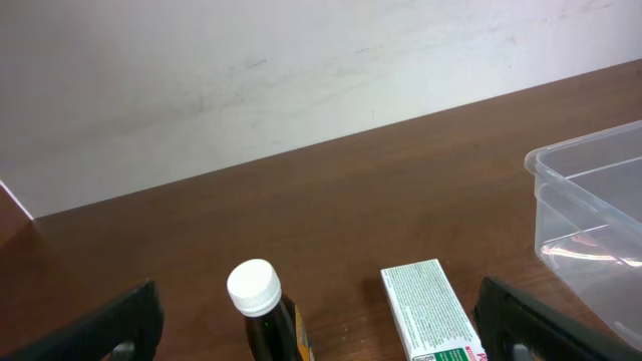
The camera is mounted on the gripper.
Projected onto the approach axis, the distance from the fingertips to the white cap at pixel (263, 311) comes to 2.2 inches.
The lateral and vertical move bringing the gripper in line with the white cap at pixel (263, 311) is 1.2 inches left and 2.6 inches down.
